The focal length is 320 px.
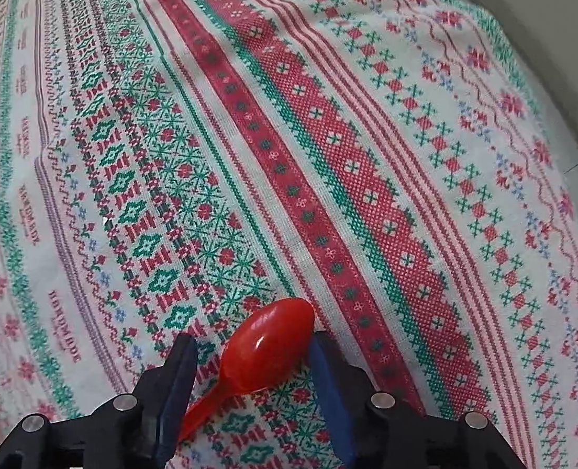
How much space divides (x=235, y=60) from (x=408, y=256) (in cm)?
12.3

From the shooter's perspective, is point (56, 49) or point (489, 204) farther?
point (56, 49)

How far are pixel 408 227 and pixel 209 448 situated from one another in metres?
0.132

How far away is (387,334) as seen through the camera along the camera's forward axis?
0.402ft

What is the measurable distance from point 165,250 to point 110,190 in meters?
0.046

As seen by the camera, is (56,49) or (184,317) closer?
(184,317)

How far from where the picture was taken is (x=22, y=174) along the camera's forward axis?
0.492 ft

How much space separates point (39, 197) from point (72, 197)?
3.0 cm

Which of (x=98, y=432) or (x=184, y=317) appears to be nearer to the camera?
(x=98, y=432)

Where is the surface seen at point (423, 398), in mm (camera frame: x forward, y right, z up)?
(117, 59, -68)

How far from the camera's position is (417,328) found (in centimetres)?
12.1

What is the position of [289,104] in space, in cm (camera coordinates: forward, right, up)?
(13.9, 0.1, 5.9)

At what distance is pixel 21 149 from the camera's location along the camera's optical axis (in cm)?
16.2

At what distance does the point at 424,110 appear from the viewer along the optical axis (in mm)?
132

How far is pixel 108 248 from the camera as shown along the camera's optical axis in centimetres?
13.7

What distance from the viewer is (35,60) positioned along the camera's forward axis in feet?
0.580

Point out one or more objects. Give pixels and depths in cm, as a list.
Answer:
- red plastic spoon (271, 344): 11.3 cm

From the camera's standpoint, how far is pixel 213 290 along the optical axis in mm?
131
